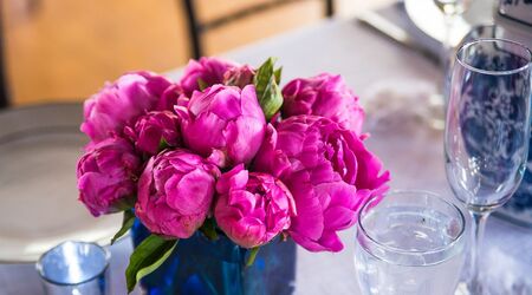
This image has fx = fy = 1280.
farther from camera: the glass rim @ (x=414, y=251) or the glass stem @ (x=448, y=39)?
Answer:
glass stem
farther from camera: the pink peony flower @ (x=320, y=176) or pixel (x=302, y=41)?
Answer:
pixel (x=302, y=41)
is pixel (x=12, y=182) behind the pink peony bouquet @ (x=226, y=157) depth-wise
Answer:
Yes
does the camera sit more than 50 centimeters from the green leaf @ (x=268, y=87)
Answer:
Yes
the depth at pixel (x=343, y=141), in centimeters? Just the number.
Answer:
93.8
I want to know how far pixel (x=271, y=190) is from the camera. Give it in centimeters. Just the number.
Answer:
89.8
